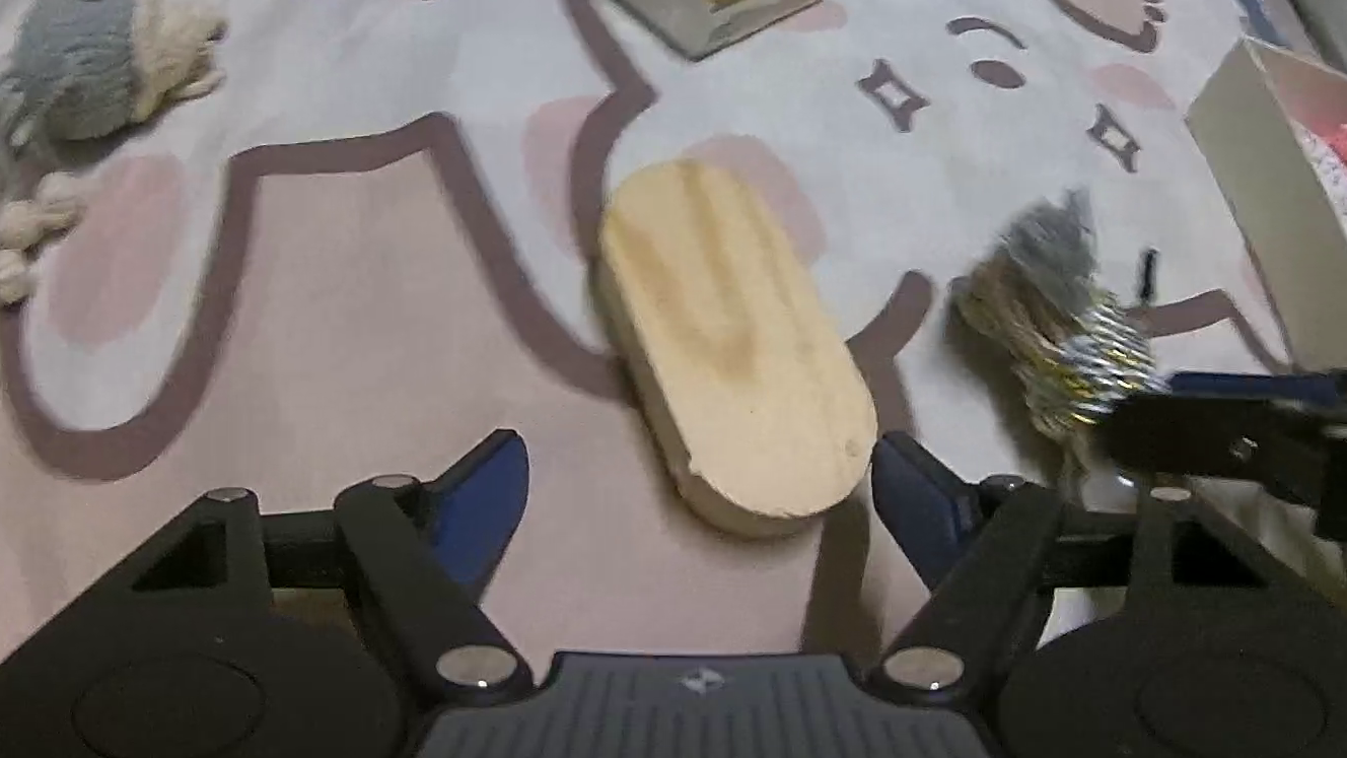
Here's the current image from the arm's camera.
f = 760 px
Taking x as the pixel column, increasing rightward, which object would argmax over x return: the wooden oval block at x=761, y=415 or the grey crochet toy? the wooden oval block
Does a push to the right in the image carry the grey crochet toy away from or toward the wooden oval block at x=761, y=415? toward
